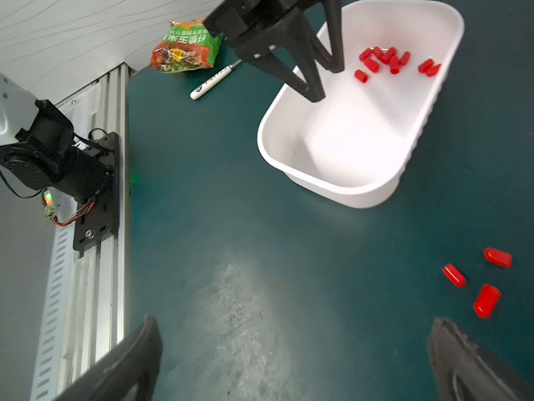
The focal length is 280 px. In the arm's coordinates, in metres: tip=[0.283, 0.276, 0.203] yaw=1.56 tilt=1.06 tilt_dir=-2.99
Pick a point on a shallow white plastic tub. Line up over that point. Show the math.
Shallow white plastic tub: at (340, 143)
Going straight down, the gripper lands at: (350, 363)
Error right in the picture ≈ 0.013 m (as if seen from straight overhead; perspective puts the point's pixel left of the landing spot)
Error up in the picture ≈ 0.226 m
Picture right, in the arm's axes = (cos(yaw), sin(yaw)) = (cos(1.56), sin(1.56)) = (0.011, 1.000)
Picture up, in the arm's axes = (-sin(yaw), cos(yaw)) = (-1.000, 0.011)
Move = error right × picture right + error up × picture up = 0.013 × (0.011, 1.000) + 0.226 × (-1.000, 0.011) = (-0.226, 0.015) m
Target = tip + move = (0.283, 0.276) + (-0.226, 0.015) = (0.057, 0.291) m
Length of the move = √((-0.226)² + 0.015²) = 0.226 m
Lined up before moving (within 0.02 m)? 0.226 ≥ 0.02, so no
